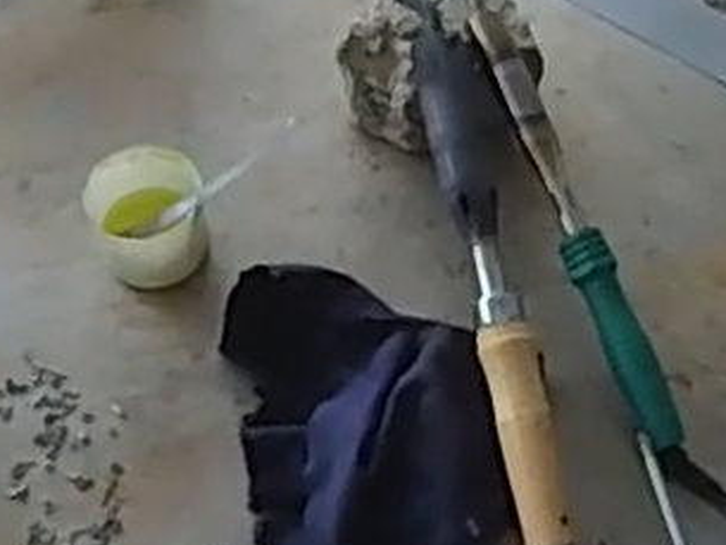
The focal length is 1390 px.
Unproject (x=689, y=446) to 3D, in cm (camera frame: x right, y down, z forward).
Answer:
(18.1, 9.6, 76.2)

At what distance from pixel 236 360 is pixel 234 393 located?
21 millimetres

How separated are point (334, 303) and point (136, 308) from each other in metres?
0.118

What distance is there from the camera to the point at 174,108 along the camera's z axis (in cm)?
89.7

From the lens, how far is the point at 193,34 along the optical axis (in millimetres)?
930

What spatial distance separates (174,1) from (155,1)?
1.3cm

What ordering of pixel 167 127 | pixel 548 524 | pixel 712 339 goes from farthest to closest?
1. pixel 167 127
2. pixel 712 339
3. pixel 548 524

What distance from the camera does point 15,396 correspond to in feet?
2.562

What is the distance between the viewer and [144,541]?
0.736 metres

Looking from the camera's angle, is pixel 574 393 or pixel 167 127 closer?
pixel 574 393

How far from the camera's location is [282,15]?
933 mm

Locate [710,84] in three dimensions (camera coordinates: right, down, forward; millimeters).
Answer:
(225, -122, 896)

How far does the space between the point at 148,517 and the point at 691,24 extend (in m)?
0.482

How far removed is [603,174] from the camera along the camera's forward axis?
2.788ft

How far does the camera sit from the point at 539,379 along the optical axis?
2.430 feet

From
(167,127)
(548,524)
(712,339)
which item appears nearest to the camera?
(548,524)

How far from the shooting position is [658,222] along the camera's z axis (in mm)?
831

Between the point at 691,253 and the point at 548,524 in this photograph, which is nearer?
the point at 548,524

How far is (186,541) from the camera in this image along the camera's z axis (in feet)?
2.404

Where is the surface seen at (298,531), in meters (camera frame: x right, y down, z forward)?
(-0.034, 0.136, 0.726)

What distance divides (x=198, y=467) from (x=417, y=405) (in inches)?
4.87

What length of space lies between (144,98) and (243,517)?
0.303 metres

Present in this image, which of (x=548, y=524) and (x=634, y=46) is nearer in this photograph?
(x=548, y=524)
